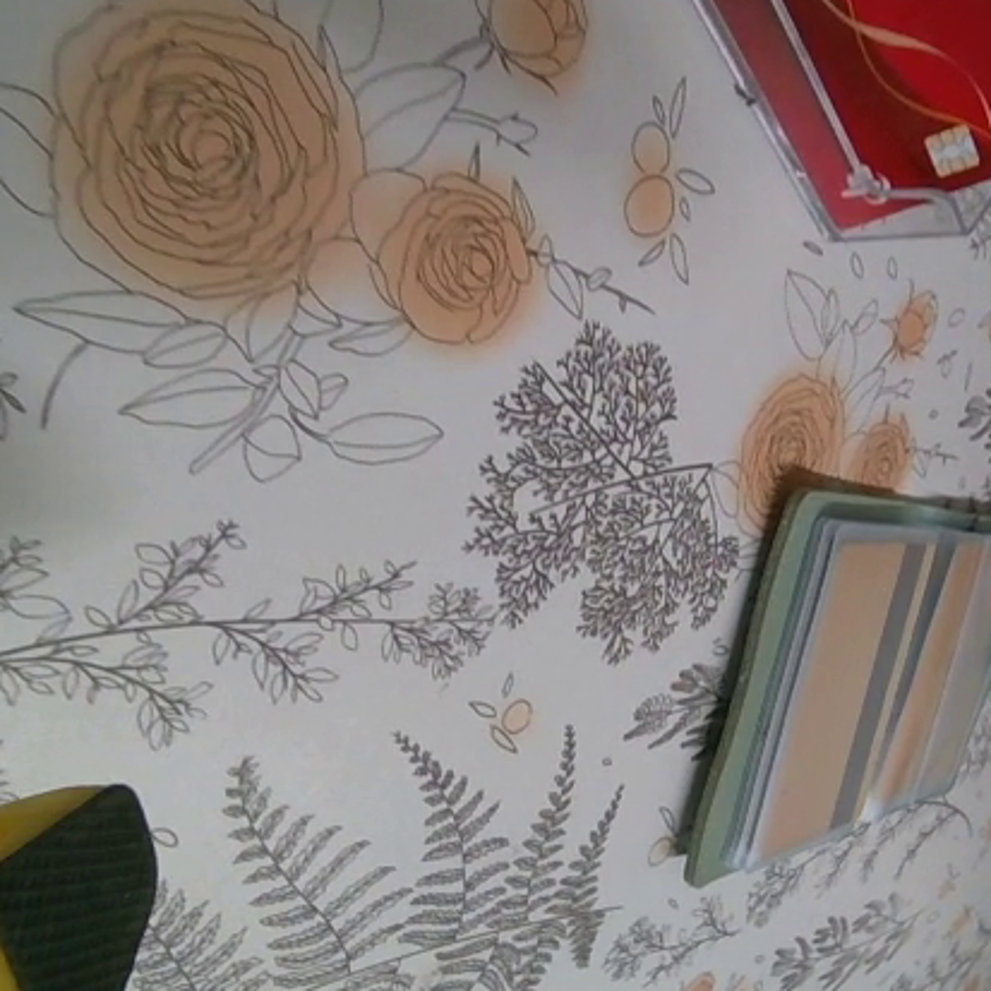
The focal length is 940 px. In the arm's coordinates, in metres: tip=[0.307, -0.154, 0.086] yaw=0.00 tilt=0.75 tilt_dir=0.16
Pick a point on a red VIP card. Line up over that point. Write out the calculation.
Red VIP card: at (929, 15)
Spot straight below the gripper: (281, 595)
Error right in the image ≈ 0.115 m
Error up in the image ≈ 0.086 m
Image right, in the arm's axes = (cos(yaw), sin(yaw)) = (cos(0.00), sin(0.00)) = (1.000, 0.000)
Image up, in the arm's axes = (-sin(yaw), cos(yaw)) = (0.000, 1.000)
Move = error right * image right + error up * image up = 0.115 * (1.000, 0.000) + 0.086 * (0.000, 1.000) = (0.115, 0.086) m
Goal = tip + move = (0.307, -0.154) + (0.115, 0.086) = (0.422, -0.068) m
Distance to move = sqrt(0.115^2 + 0.086^2) = 0.144 m
Lined up before moving (within 0.02 m)? 0.144 >= 0.02, so no
